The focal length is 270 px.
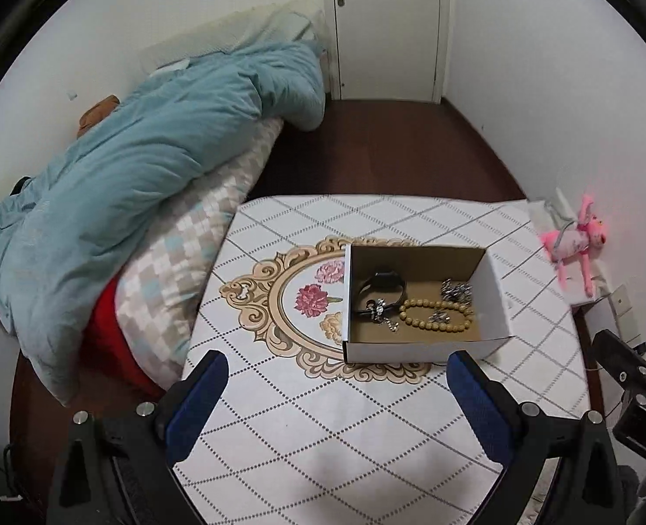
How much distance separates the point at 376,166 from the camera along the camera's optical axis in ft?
4.270

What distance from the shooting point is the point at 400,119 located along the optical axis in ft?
5.475

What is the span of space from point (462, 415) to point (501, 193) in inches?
51.00

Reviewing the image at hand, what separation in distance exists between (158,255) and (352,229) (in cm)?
32.1

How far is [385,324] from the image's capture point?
31.9cm

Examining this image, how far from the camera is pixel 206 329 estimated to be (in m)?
0.336

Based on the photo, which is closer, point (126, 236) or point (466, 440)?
point (466, 440)

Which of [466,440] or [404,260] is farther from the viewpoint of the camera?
[404,260]

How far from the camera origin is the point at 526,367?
255 mm

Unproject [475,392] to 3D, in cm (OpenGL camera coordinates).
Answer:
(5.5, -4.7, -7.7)

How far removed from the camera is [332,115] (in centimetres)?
175.9

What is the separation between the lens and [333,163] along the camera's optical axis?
134.6 centimetres

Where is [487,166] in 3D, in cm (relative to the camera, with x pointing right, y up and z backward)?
(95.0, 57.5, -128.3)

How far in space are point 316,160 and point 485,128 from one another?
1.076 metres

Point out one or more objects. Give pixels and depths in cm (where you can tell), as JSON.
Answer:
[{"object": "floral medallion", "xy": [290, 309], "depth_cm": 34.7}, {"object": "white table", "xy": [334, 440], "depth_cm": 24.2}, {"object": "pink plush toy", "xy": [573, 244]}, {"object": "teal duvet", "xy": [128, 169], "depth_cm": 33.1}, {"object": "tan bead bracelet", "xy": [436, 323]}, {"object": "open white cardboard box", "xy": [425, 354], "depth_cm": 25.5}]

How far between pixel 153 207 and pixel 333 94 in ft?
6.757

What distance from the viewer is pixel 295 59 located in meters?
1.063

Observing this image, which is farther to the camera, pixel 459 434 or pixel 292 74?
pixel 292 74
